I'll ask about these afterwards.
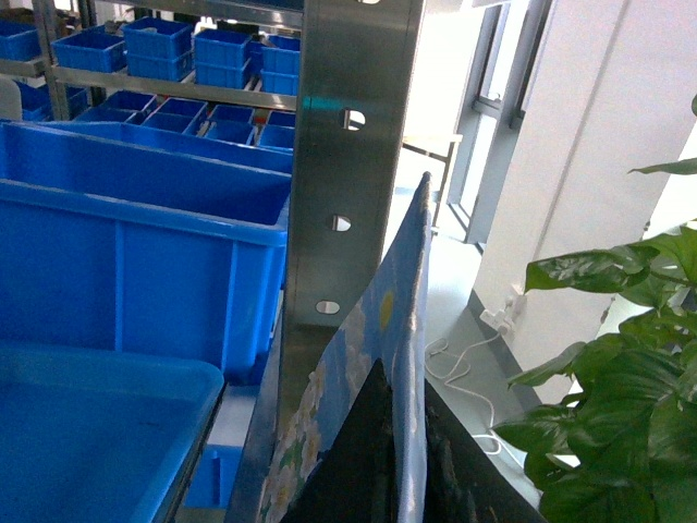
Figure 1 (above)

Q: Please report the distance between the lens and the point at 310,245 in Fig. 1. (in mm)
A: 219 millimeters
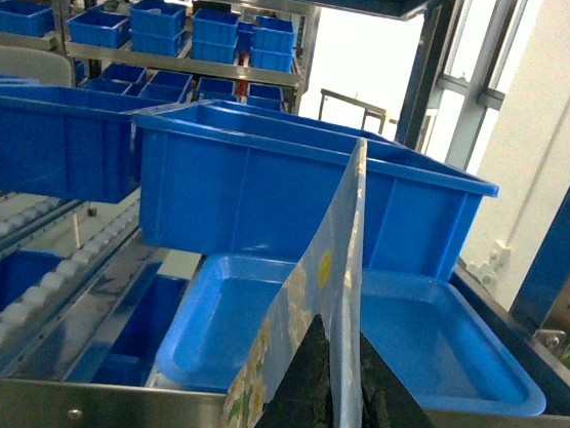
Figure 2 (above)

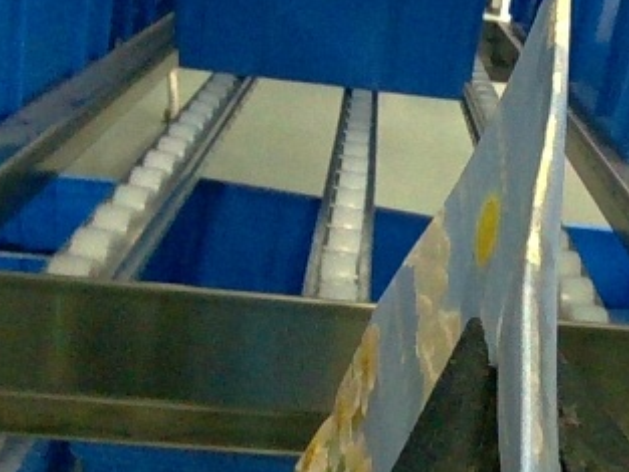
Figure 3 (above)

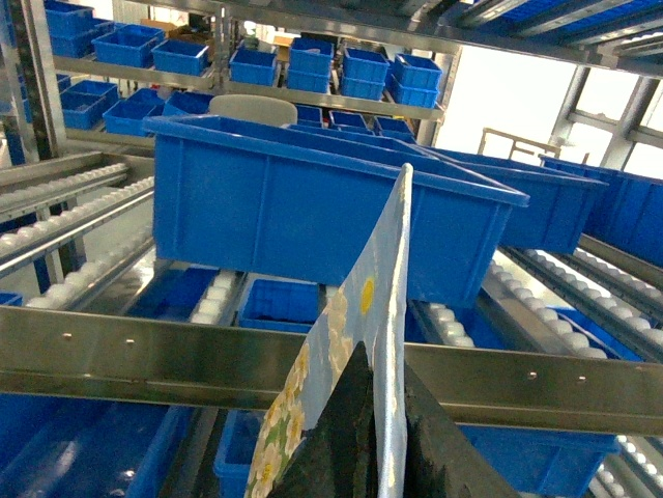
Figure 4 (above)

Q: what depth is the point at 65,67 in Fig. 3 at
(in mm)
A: 721 millimeters
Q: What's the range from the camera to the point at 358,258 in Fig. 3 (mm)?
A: 538 millimeters
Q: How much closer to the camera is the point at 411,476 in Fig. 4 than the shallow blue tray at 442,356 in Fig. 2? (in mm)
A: 348 millimeters
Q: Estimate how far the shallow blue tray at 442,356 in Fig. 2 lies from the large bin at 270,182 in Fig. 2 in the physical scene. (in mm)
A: 268 millimeters
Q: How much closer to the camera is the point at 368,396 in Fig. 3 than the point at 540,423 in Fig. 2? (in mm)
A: 173 millimeters
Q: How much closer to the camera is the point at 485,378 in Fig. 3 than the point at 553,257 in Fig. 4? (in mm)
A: 896 millimeters
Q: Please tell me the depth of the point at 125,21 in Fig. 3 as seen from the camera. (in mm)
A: 845 millimeters
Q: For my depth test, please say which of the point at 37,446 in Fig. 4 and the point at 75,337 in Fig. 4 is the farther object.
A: the point at 37,446 in Fig. 4
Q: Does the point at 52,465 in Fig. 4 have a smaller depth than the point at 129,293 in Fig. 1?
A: no
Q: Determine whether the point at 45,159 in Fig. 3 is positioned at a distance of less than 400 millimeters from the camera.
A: no
